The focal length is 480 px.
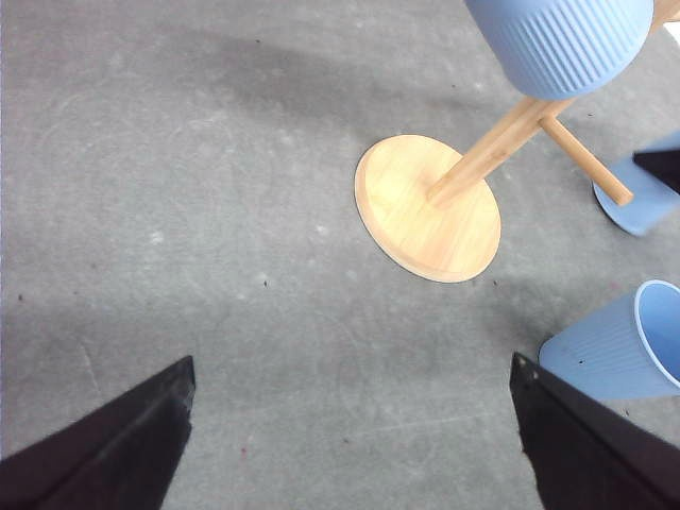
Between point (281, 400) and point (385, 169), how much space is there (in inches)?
8.71

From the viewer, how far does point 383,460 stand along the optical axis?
329 mm

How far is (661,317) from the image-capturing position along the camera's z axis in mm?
386

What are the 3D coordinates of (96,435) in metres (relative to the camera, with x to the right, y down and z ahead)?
(-0.046, 0.032, 0.087)

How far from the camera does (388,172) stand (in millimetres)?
434

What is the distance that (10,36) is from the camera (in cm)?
35.1

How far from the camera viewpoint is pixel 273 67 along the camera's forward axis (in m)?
0.448

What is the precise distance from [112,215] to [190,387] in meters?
0.246

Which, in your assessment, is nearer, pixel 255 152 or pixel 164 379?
pixel 164 379

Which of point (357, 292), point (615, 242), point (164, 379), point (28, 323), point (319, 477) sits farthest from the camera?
point (615, 242)

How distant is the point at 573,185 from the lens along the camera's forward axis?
1.851 feet

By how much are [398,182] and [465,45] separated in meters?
0.276

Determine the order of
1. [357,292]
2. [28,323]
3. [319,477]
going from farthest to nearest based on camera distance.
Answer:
[357,292] → [319,477] → [28,323]

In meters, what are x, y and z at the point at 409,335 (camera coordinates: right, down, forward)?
(0.044, 0.064, 0.382)

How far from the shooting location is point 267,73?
0.441 metres

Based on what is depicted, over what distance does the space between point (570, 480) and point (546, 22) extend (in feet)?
0.680

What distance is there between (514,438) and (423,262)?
155 millimetres

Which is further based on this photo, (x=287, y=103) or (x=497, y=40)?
(x=287, y=103)

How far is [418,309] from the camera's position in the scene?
1.299 ft

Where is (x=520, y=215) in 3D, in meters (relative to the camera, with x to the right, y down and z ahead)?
(0.172, -0.041, 0.501)

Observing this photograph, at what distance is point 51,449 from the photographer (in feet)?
0.268

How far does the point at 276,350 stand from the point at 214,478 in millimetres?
86

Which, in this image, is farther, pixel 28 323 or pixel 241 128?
pixel 241 128
